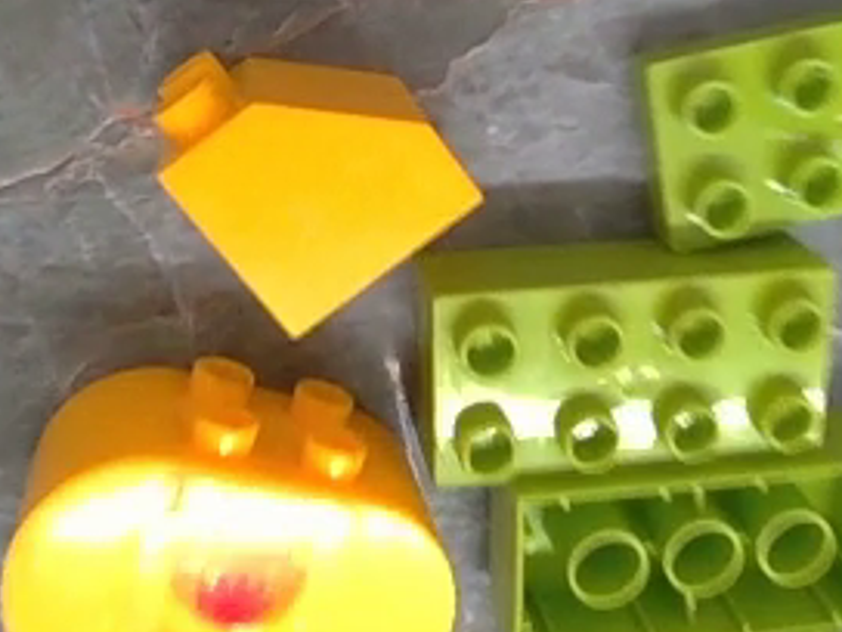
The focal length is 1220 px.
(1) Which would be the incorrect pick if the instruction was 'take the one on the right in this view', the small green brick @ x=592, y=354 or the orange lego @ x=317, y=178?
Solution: the orange lego
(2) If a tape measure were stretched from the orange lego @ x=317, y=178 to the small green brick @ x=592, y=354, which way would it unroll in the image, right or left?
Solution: right
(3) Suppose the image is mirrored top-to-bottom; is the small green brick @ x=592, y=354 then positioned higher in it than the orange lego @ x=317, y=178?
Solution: yes
